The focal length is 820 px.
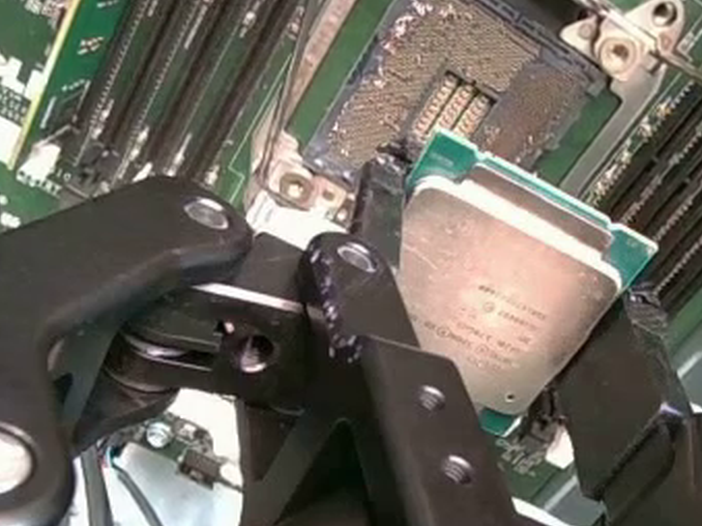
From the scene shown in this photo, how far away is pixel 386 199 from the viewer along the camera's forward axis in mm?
143

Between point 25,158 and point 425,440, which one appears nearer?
point 425,440

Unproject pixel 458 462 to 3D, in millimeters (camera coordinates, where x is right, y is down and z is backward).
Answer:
(11, 20, -79)

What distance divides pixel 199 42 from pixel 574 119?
0.09 meters

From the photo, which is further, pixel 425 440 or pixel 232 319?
pixel 232 319

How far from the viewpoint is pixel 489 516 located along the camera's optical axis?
0.07 metres

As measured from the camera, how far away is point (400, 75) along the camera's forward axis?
19.7 centimetres

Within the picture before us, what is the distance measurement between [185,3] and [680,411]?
0.467 ft

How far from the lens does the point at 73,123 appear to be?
20.8 centimetres

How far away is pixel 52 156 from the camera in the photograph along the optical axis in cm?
20.2

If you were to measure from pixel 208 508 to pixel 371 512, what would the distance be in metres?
0.23

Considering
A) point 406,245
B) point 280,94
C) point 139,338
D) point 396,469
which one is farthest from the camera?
point 280,94

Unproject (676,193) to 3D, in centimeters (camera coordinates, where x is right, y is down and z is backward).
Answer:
(8.2, -1.8, -19.9)

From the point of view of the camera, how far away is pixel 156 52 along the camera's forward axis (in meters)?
0.20

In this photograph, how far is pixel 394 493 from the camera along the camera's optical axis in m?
0.07

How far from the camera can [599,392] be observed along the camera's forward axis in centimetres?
14.0

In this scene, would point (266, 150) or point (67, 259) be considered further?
point (266, 150)

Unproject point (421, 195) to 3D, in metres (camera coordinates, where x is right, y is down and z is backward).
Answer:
(0.013, -0.012, -0.144)

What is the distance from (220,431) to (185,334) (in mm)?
160

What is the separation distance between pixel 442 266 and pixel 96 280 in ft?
0.24

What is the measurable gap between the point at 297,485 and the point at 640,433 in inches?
2.28

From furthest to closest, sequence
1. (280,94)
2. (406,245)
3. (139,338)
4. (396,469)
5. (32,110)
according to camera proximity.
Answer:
(280,94) > (32,110) > (406,245) > (139,338) > (396,469)

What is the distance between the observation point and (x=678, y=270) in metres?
0.21
